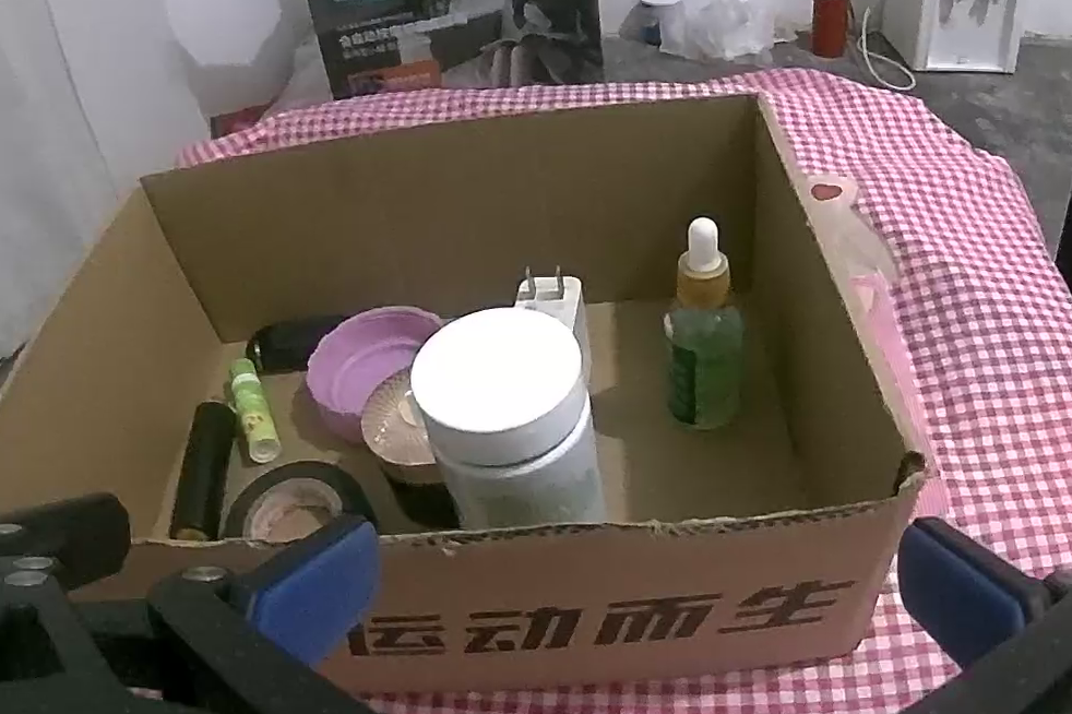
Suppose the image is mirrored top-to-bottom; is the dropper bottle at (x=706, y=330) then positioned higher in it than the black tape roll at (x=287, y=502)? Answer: No.
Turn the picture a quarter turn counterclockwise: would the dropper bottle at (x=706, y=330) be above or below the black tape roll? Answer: Above.
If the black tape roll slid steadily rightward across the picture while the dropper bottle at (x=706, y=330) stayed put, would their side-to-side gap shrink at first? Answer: Yes.
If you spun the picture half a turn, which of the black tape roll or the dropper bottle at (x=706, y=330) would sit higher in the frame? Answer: The black tape roll.
